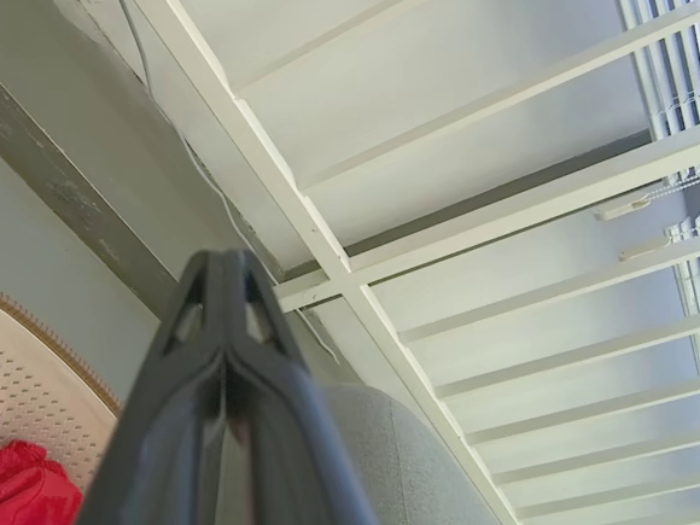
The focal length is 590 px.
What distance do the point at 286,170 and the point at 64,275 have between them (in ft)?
1.205

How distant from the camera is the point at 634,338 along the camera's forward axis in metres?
1.223

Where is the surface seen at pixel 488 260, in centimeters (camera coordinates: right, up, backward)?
(26.4, 0.7, -126.9)

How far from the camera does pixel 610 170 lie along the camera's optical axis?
37.95 inches

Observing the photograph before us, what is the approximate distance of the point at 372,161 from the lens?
2.941 feet

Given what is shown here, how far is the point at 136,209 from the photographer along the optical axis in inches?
31.19

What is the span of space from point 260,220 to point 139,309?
402 millimetres

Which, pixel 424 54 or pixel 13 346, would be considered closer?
pixel 13 346

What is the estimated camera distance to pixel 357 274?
1.032m

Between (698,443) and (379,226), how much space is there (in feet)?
2.673

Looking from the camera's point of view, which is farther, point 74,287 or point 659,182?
point 659,182

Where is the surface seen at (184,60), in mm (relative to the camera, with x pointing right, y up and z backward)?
(-215, 268, -743)

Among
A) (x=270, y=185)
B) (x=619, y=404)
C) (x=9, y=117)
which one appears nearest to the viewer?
(x=9, y=117)

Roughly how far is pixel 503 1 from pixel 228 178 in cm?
54.4

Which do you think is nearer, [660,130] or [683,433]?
[660,130]

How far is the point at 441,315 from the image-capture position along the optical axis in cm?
132.7

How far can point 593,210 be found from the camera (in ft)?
3.647

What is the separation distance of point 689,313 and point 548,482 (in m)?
0.537

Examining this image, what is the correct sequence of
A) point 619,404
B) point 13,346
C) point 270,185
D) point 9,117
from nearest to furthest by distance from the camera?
point 13,346 < point 9,117 < point 270,185 < point 619,404

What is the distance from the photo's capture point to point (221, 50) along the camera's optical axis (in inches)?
38.94

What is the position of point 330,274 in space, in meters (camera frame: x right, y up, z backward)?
(-0.036, -0.020, -1.026)

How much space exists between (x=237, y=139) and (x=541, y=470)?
1.088 meters

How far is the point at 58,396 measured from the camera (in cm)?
49.3
